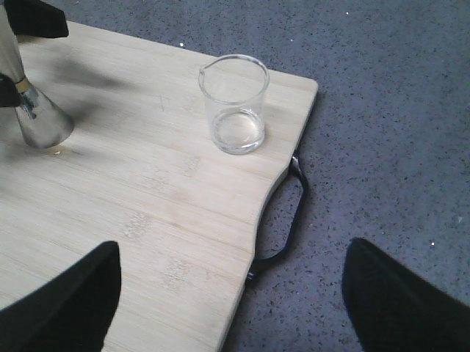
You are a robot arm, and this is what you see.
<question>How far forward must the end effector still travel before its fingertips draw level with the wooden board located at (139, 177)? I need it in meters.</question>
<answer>Roughly 0.156 m ahead of the tips.</answer>
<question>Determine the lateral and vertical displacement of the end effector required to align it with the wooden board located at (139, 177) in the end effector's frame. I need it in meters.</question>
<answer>Move the gripper 0.073 m to the left and 0.032 m down.</answer>
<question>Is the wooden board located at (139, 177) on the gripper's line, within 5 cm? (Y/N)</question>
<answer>N</answer>
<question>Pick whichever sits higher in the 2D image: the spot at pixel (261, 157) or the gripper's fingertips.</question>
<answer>The spot at pixel (261, 157) is higher in the 2D image.</answer>
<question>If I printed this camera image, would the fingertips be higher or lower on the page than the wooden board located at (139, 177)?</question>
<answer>The fingertips are lower in the camera image.</answer>
